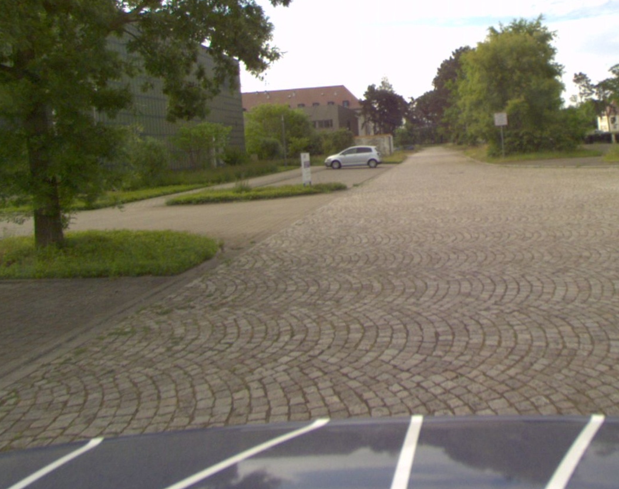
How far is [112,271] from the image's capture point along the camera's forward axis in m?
8.37

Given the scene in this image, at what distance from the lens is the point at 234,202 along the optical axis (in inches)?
673

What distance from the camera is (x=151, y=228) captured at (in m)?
13.2

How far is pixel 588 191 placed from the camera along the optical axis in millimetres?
13078

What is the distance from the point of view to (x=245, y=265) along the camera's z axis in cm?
833

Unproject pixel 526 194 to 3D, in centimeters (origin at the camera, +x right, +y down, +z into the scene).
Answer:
(593, -127, 1366)

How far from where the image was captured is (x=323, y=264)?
7.84m

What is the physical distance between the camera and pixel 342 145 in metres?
44.8

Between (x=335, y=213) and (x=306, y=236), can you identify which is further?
(x=335, y=213)

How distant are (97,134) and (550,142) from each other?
2807 cm

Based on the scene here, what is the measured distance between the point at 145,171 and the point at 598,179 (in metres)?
22.4

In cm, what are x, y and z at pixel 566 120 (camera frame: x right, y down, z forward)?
(1648, -766, 3100)

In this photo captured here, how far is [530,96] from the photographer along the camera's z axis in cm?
2987

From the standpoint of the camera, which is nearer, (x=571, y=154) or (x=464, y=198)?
(x=464, y=198)

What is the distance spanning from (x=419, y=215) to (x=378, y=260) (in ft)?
14.3

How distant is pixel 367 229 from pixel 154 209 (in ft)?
30.7

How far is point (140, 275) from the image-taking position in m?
7.47

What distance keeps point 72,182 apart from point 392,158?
43234mm

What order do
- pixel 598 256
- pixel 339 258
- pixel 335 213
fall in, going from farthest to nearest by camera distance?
pixel 335 213
pixel 339 258
pixel 598 256

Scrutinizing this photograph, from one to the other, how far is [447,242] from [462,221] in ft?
6.95

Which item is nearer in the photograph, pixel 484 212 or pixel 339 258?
pixel 339 258

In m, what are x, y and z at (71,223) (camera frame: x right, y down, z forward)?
(-3.54, -0.40, 9.34)

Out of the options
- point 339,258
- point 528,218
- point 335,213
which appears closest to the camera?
point 339,258
